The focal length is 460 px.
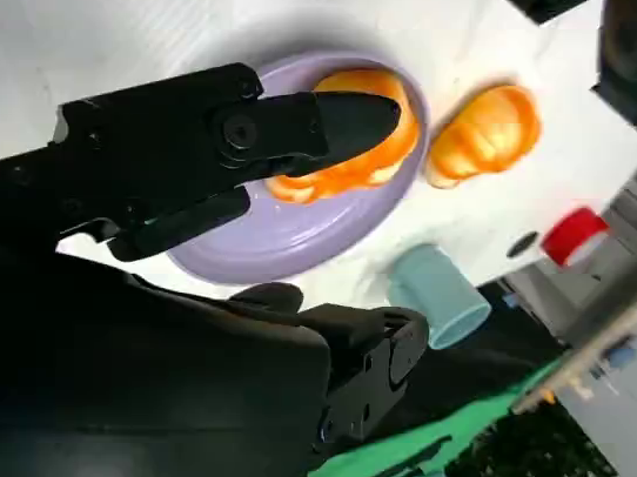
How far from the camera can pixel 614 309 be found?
5.983ft

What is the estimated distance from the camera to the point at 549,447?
3.166 m

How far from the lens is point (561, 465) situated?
10.349ft

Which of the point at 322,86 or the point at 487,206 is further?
the point at 487,206

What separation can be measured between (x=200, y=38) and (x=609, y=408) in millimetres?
2448

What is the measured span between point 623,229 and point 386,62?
6.345ft

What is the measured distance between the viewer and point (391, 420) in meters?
0.818

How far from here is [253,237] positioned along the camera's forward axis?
1.122ft

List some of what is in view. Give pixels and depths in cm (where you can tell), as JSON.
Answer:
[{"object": "bread", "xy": [349, 170]}, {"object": "mug", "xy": [437, 295], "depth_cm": 48.7}, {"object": "plate", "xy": [268, 249], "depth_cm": 35.8}]

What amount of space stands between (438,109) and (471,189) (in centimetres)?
14.8

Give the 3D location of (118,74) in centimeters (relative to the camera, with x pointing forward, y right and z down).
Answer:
(21.8, -9.3, -7.7)

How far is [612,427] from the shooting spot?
204.2 centimetres

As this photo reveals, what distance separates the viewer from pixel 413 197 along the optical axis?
432 mm

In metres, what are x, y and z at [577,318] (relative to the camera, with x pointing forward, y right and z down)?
(1.935, 1.122, 0.349)

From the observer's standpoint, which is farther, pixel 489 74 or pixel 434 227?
pixel 434 227

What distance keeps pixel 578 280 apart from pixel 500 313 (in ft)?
3.682

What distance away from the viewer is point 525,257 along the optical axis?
72.7cm

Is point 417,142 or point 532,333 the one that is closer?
point 417,142
